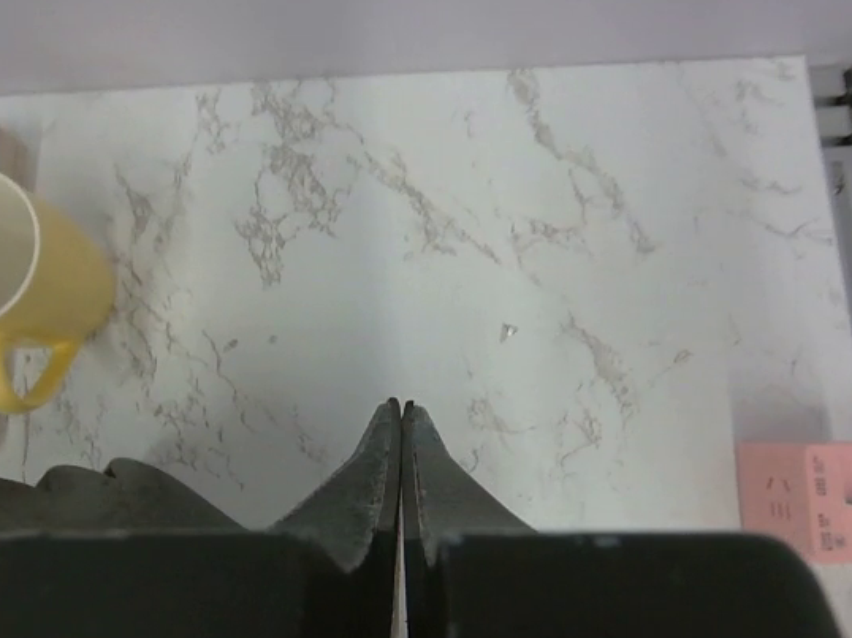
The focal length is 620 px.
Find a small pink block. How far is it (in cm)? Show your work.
Position in the image: (836, 499)
Endpoints: (828, 444), (828, 562)
Span in pixels = 562 - 444 = 118 px
Physical span ≈ 6.0 cm
Distance = focal length · physical span / span in pixels = 620 · 6.0 / 118 = 31.5 cm
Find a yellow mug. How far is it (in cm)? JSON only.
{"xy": [7, 276], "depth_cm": 33.1}
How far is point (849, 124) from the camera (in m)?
0.43
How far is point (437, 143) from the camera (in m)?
0.40
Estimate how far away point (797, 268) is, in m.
0.40
